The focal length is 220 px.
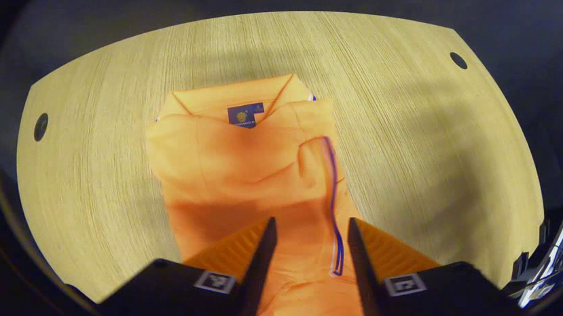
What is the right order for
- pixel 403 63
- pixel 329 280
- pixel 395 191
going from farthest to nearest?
1. pixel 403 63
2. pixel 395 191
3. pixel 329 280

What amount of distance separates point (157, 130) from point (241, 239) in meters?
0.17

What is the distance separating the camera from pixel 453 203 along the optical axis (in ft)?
0.74

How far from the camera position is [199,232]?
0.19 m

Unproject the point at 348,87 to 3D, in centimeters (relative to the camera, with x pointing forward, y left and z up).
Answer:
(26.3, -8.8, 10.5)

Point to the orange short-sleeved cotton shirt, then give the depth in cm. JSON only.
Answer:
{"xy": [249, 169], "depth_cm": 20.6}

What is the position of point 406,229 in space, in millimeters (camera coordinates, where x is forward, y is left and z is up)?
(215, -143, -102)

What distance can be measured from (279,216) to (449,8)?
57.7cm

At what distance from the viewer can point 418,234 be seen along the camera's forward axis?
0.21 m

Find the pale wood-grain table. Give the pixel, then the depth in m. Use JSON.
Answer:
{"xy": [422, 155], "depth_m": 0.242}

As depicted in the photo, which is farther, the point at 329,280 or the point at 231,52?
the point at 231,52

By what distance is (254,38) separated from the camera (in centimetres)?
27.9

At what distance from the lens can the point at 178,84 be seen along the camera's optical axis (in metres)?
0.25

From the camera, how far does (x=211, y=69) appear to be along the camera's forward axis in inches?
10.18

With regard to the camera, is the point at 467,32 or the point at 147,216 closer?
the point at 147,216

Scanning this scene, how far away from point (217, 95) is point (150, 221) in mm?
180

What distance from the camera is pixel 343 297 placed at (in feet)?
0.57

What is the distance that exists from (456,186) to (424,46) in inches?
12.49

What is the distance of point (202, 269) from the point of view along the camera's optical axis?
8.2 centimetres
